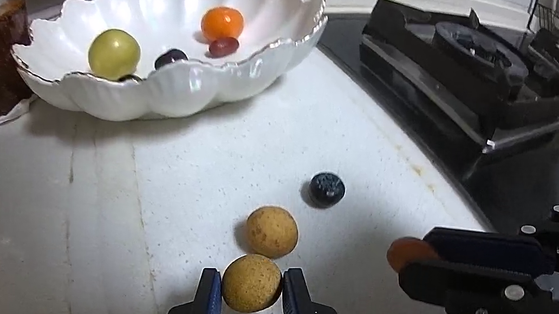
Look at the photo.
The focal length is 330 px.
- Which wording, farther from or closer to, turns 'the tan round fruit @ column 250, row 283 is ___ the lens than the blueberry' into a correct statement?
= closer to
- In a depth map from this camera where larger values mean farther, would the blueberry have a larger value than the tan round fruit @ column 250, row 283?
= yes
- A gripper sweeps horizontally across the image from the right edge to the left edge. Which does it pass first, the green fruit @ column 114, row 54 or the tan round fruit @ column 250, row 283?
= the tan round fruit
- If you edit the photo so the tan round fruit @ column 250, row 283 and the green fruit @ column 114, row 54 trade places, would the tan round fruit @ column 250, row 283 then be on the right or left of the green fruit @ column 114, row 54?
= left
